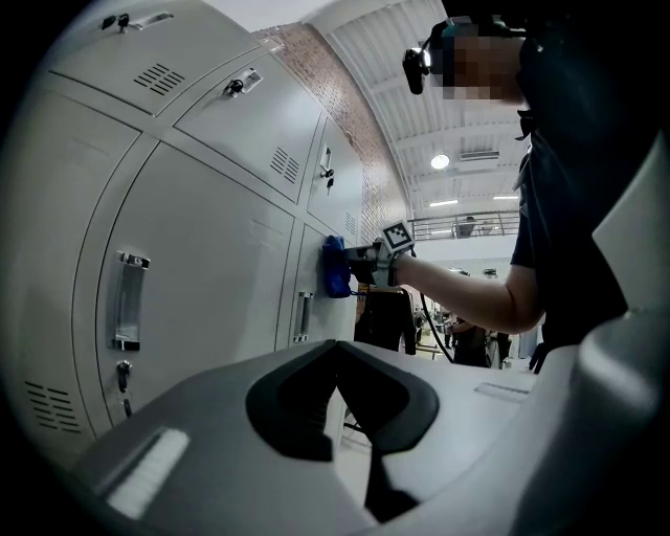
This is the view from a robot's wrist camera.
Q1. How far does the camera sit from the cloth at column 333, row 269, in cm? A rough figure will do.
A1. 39 centimetres

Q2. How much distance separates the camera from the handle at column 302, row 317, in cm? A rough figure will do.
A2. 32 centimetres

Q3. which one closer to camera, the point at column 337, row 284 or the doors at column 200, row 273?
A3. The doors at column 200, row 273

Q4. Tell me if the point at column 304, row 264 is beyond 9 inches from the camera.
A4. Yes

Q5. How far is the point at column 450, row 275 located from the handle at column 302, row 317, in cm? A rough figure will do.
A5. 34 centimetres

